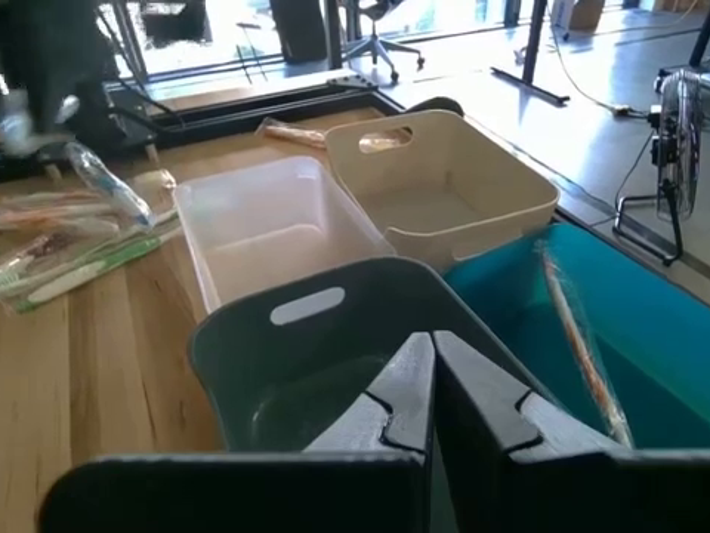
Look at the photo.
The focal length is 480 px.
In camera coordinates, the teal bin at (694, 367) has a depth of 0.276 m.
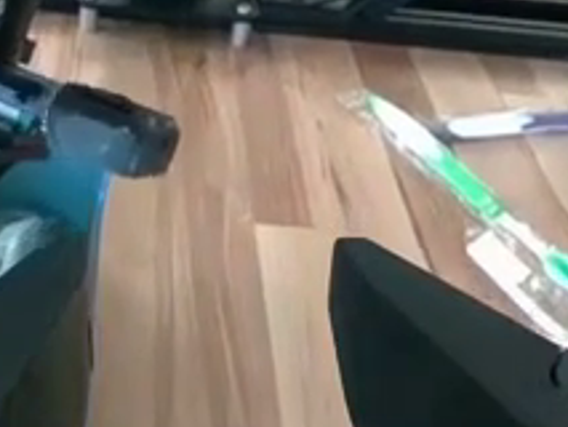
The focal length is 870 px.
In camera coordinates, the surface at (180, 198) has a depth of 0.466 m.
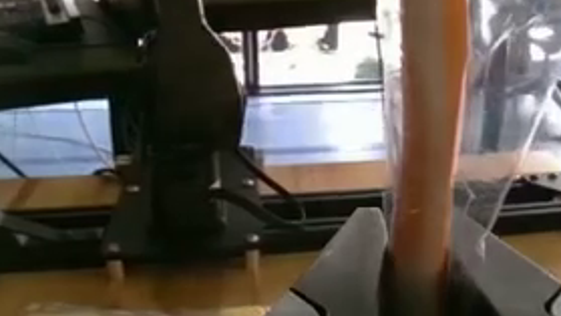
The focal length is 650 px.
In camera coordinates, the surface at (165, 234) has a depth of 0.541 m.
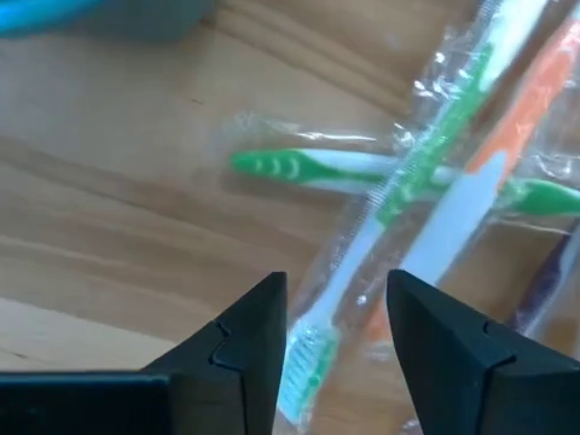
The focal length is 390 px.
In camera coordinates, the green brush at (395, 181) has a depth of 0.134 m.
